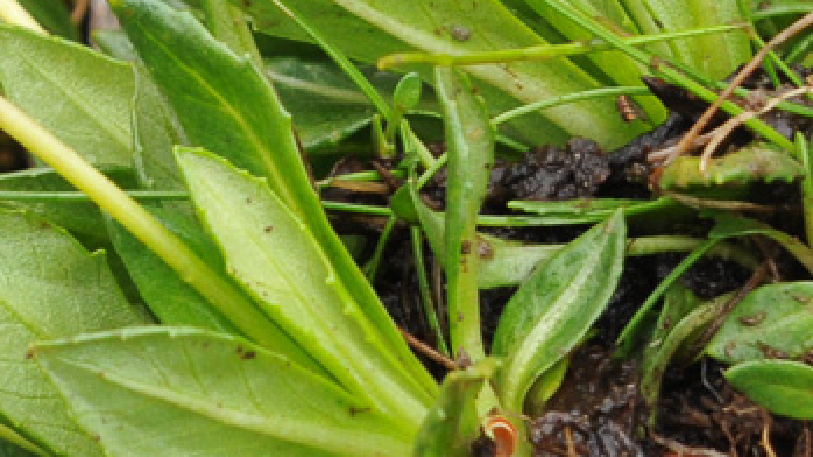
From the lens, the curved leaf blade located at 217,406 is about 6.4 inches away.
